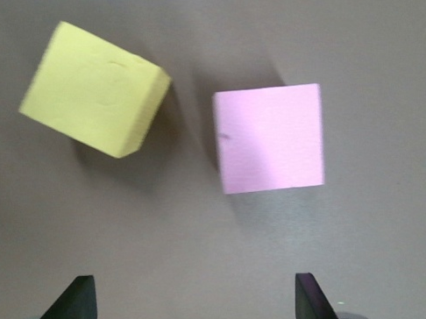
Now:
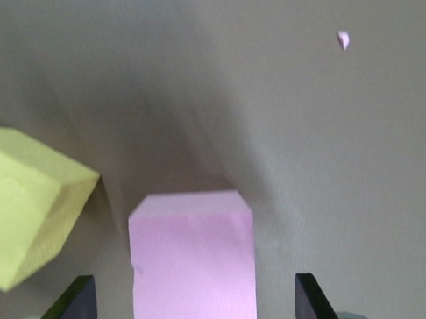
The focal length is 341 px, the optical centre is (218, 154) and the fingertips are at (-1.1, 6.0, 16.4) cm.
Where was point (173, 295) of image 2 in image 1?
[254, 156]
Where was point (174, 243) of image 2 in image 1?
[254, 113]
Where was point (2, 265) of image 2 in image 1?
[112, 136]
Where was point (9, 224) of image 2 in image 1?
[116, 102]
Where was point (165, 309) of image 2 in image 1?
[248, 168]
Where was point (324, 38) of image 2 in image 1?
out of view
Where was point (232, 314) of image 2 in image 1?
[302, 172]
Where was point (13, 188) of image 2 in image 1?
[119, 72]
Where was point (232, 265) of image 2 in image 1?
[302, 131]
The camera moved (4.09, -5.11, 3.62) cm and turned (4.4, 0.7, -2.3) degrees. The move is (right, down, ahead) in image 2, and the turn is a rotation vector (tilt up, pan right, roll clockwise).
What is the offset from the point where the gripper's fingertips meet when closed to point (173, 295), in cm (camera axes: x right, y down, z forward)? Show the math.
Match in image 1: (254, 156)
Lens distortion: small
With the camera's turn undone = (254, 156) rotated by (-4.4, -0.7, 2.3) degrees = (249, 184)
Parallax in y = 184 - 295 = -111 px
Pixels from centre = 184 - 154 = 30 px
Depth = (focal length * move down - pixels from centre * move ahead) / parallax = (341 * (-5.11) - 30 * 3.62) / (-111) = (-1742.51 - 108.6) / (-111) = -1851.11 / (-111) = 16.7 cm
Right of the camera = (x - centre x) * depth / focal length = (173 - 218) * 16.7 / 341 = -2.2 cm
Down from the camera = (y - centre y) * depth / focal length = (295 - 154) * 16.7 / 341 = 6.9 cm
From the fingertips = (right, down, depth) - fingertips = (-2.2, 6.9, 16.7) - (-1.1, 6.0, 16.4) = (-1.1, 0.9, 0.3) cm
Between the fingers? maybe
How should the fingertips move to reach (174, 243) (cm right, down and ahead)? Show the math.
Match in image 1: (254, 113)
Lens distortion: small
With the camera's turn undone = (254, 113) rotated by (-4.4, -0.7, 2.3) degrees = (251, 141)
Parallax in y = 141 - 243 = -102 px
Pixels from centre = 141 - 154 = -13 px
Depth = (focal length * move down - pixels from centre * move ahead) / parallax = (341 * (-5.11) - (-13) * 3.62) / (-102) = (-1742.51 - (-47.06)) / (-102) = -1695.45 / (-102) = 16.6 cm
Right of the camera = (x - centre x) * depth / focal length = (174 - 218) * 16.6 / 341 = -2.1 cm
Down from the camera = (y - centre y) * depth / focal length = (243 - 154) * 16.6 / 341 = 4.3 cm
From the fingertips = (right, down, depth) - fingertips = (-2.1, 4.3, 16.6) - (-1.1, 6.0, 16.4) = (-1.0, -1.7, 0.2) cm
Between the fingers? maybe
